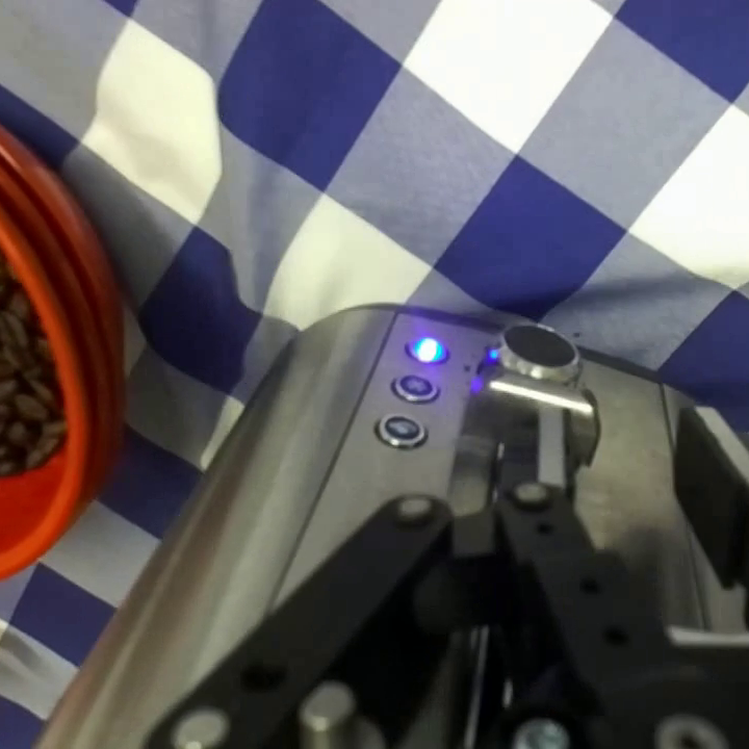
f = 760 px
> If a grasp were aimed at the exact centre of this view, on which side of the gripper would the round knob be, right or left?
right
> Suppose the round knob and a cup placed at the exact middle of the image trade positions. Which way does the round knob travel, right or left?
left
